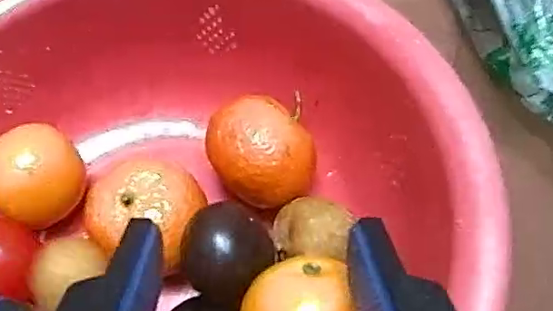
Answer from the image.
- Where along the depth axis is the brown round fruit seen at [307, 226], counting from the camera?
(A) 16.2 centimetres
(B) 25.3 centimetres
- A
